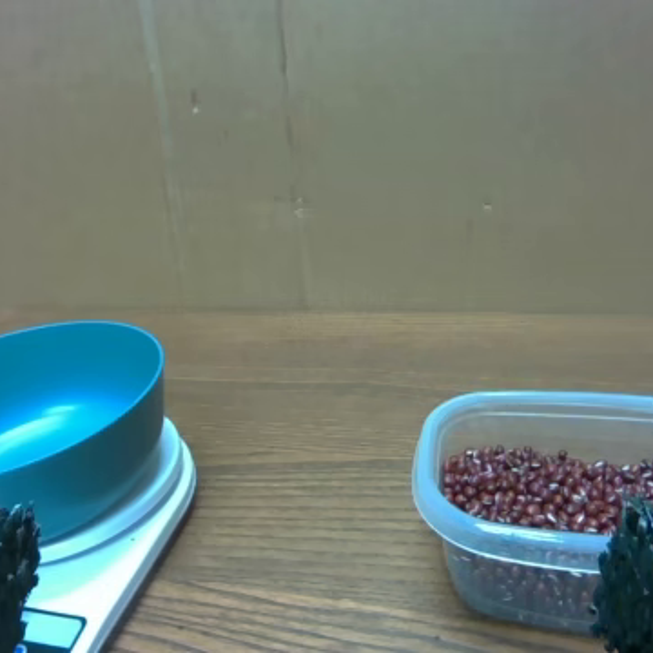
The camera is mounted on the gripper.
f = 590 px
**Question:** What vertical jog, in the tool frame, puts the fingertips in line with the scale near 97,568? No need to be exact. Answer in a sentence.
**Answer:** In the end effector frame, the vertical misalignment between the approach axis and the scale is 18 cm down.

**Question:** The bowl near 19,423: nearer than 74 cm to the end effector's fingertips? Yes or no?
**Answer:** Yes

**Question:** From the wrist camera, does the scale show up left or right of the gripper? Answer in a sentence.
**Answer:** To line up with the scale, the gripper must shift left.

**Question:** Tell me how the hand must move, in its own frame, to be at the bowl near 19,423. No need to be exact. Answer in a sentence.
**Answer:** In the gripper's frame, the offset from the fingertips to the bowl near 19,423 is 21 cm left, 15 cm down and 26 cm forward.

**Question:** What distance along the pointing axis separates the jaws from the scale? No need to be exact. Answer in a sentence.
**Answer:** For the fingertips to be even with the scale, the arm must advance 16 cm.

